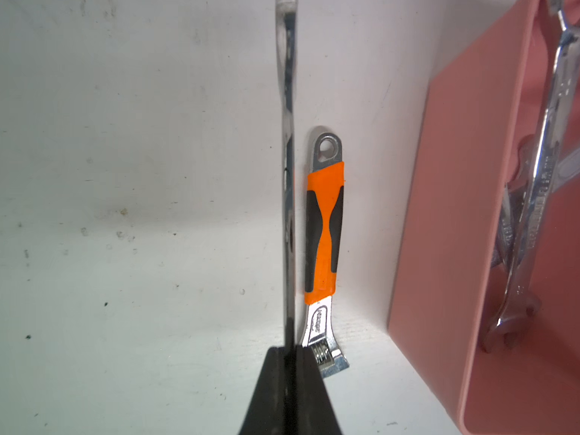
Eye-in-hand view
If I'm looking through this camera, how far away is the surface at (x=233, y=134)? Measure in cm.
18.7

distance camera the surface at (x=272, y=183)
Measure in cm.
19.2

The surface at (x=318, y=329) closer than 40 centimeters to the lens?
Yes.

